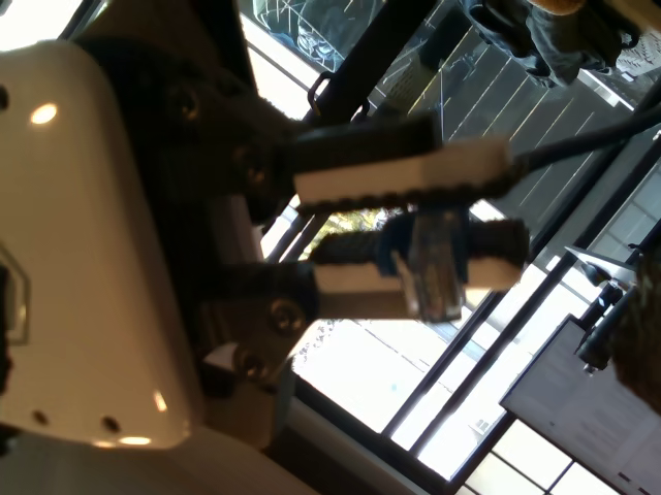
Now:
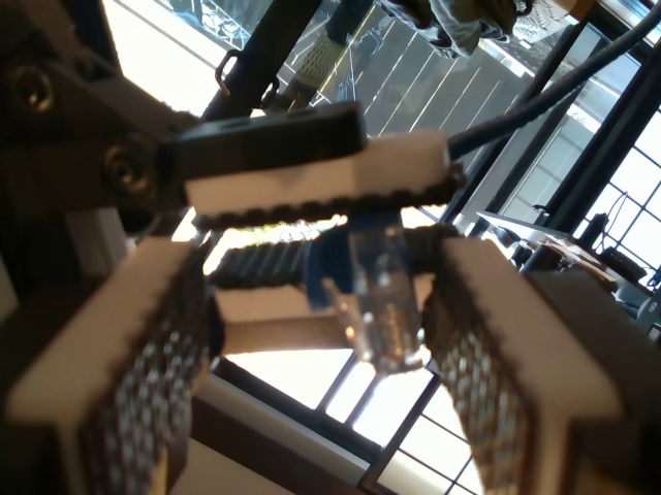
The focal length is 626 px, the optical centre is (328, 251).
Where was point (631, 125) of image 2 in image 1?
out of view
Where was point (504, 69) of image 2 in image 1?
[600, 100]
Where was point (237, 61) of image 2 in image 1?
[329, 83]
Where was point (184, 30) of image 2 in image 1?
[279, 51]
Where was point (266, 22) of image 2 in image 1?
[361, 45]
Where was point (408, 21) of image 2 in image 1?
[506, 49]
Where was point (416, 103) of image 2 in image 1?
[505, 131]
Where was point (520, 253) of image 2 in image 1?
[608, 292]
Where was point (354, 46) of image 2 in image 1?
[445, 72]
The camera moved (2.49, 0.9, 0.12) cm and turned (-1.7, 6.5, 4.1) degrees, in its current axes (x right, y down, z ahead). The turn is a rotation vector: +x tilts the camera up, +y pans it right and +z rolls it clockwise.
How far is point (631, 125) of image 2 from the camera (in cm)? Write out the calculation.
In image 1: out of view, so can't triangulate
Depth ≈ 174.5 cm
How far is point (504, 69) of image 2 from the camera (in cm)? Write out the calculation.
In image 1: (600, 100)
Lens distortion: small
Corrected for the turn = (600, 100) rotated by (1.7, -6.5, -4.1) degrees = (509, 71)
Disparity in x = 509 - 504 = 5 px, too small to triangulate
Depth ≈ 303.3 cm
